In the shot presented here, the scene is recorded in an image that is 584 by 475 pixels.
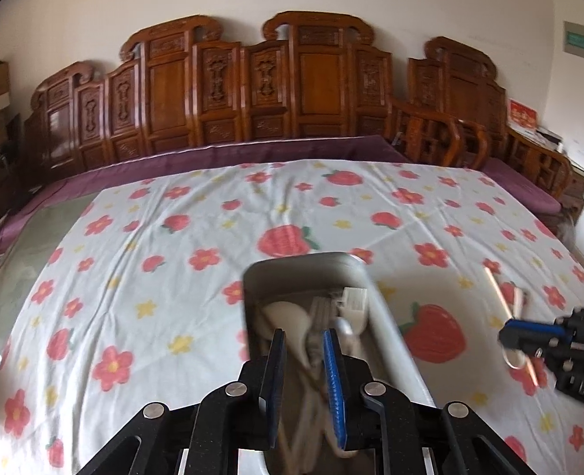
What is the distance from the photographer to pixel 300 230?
0.394 m

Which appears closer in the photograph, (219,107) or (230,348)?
(230,348)

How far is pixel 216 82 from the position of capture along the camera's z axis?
1045 mm

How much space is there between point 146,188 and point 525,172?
167.0 centimetres

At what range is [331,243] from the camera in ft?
1.213

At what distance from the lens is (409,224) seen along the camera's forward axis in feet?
1.350

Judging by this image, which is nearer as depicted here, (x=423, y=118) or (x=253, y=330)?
(x=253, y=330)

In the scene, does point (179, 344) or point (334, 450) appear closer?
point (334, 450)

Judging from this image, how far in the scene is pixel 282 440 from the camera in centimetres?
16.4

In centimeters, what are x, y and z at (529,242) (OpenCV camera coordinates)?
(46.5, -0.8, 38.4)

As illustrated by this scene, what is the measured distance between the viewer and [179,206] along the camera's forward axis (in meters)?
0.466

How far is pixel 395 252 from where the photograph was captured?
0.355 m

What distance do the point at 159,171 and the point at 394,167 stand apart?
80.2 cm

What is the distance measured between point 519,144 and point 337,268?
1561 millimetres

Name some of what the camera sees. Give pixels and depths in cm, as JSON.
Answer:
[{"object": "grey rectangular tray", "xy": [377, 305], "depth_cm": 22.6}, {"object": "tablecloth", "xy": [174, 243], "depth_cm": 37.7}]

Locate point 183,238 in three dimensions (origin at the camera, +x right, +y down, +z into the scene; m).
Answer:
(-0.162, -0.001, 0.387)

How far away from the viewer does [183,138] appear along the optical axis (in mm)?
1125

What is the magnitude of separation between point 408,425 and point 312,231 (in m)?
0.345
